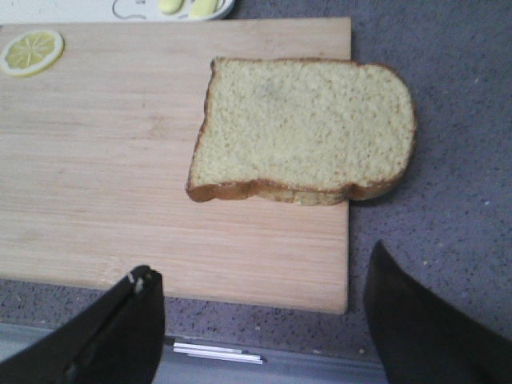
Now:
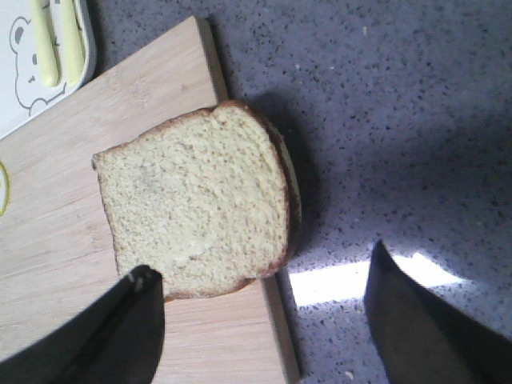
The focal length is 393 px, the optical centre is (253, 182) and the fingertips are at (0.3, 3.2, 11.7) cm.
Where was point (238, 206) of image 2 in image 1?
[364, 131]
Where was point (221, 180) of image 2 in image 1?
[353, 109]
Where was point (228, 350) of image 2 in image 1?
[284, 258]
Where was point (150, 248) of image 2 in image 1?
[248, 139]
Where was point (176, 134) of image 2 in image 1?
[319, 68]
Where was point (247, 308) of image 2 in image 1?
[322, 224]
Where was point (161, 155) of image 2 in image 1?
[295, 77]
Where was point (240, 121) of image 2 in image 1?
[387, 78]
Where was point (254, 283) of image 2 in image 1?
[340, 205]
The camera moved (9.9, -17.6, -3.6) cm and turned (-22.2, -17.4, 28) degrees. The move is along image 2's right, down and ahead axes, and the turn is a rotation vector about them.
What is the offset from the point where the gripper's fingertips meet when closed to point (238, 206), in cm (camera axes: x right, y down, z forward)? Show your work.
In image 1: (364, 131)
Lens distortion: small
Corrected for the turn = (364, 131) rotated by (22.2, 17.4, -28) degrees = (444, -160)
Disparity in y = -160 - 206 = -366 px
Pixels from centre = -160 - 182 = -342 px
Depth = (focal length * move down - pixels from centre * move ahead) / disparity = (393 * (-17.6) - (-342) * (-3.6)) / (-366) = (-6916.8 - 1231.2) / (-366) = -8148 / (-366) = 22.3 cm
Right of the camera = (x - centre x) * depth / focal length = (238 - 253) * 22.3 / 393 = -0.9 cm
Down from the camera = (y - centre y) * depth / focal length = (206 - 182) * 22.3 / 393 = 1.4 cm
Offset = (right, down, depth) - fingertips = (-0.9, 1.4, 22.3) - (0.3, 3.2, 11.7) = (-1.2, -1.8, 10.6) cm
Is that point where the fingertips would close? no
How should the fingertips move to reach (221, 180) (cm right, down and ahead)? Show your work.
In image 1: (353, 109)
Lens distortion: small
Corrected for the turn = (353, 109) rotated by (22.2, 17.4, -28) degrees = (418, -181)
Disparity in y = -181 - 180 = -361 px
Pixels from centre = -181 - 182 = -363 px
Depth = (focal length * move down - pixels from centre * move ahead) / disparity = (393 * (-17.6) - (-363) * (-3.6)) / (-361) = (-6916.8 - 1306.8) / (-361) = -8223.6 / (-361) = 22.8 cm
Right of the camera = (x - centre x) * depth / focal length = (221 - 253) * 22.8 / 393 = -1.9 cm
Down from the camera = (y - centre y) * depth / focal length = (180 - 182) * 22.8 / 393 = -0.1 cm
Offset = (right, down, depth) - fingertips = (-1.9, -0.1, 22.8) - (0.3, 3.2, 11.7) = (-2.2, -3.3, 11.1) cm
Is that point where the fingertips would close? no
